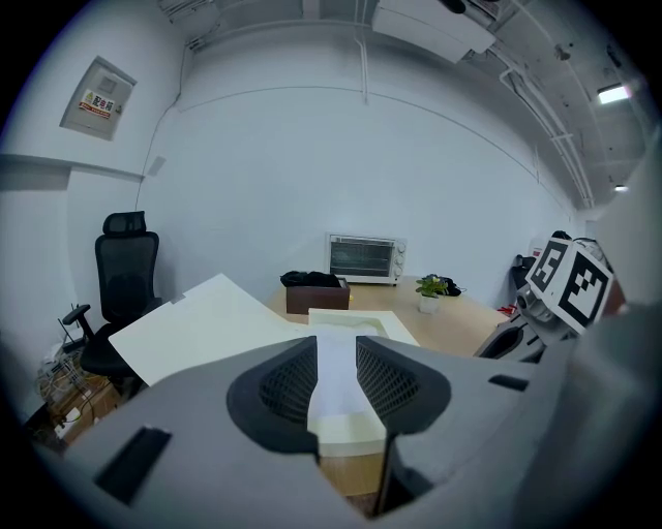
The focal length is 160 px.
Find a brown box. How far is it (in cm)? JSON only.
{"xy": [302, 298], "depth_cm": 46.6}
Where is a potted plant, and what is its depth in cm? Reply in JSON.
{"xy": [432, 285], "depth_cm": 49.8}
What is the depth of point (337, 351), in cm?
31.7
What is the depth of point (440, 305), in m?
0.587
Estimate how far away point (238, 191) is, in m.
0.903
